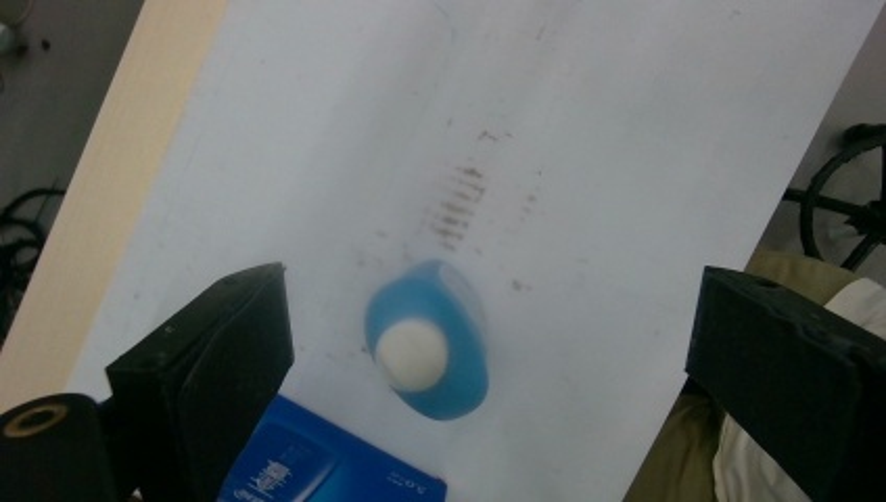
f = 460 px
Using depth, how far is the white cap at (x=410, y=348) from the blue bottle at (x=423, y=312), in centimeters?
2.3 centimeters
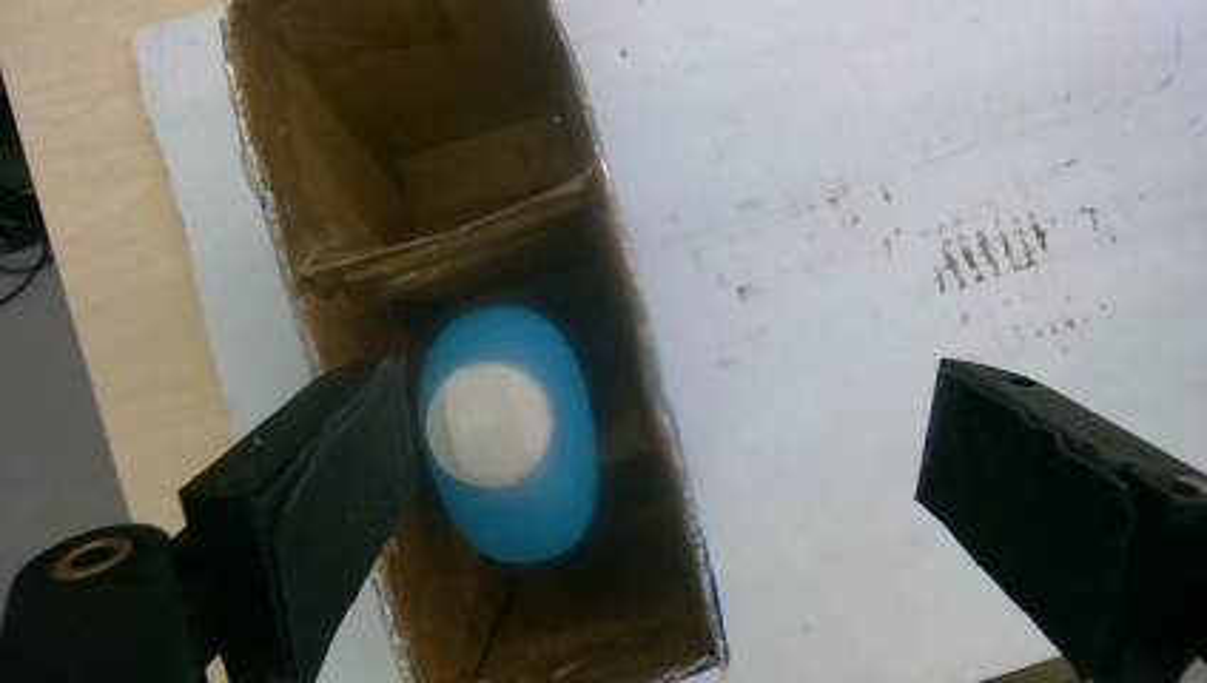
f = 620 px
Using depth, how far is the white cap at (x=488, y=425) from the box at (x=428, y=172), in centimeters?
23.9 centimeters
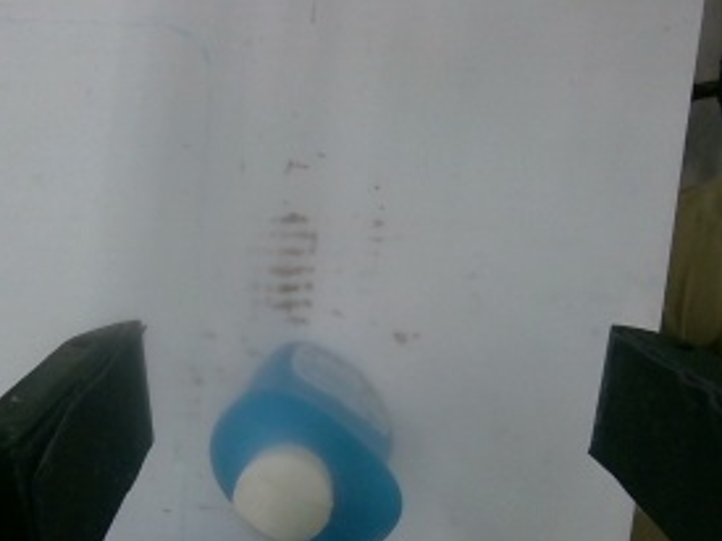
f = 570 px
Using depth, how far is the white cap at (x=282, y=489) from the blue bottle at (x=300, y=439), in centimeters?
2.2 centimeters
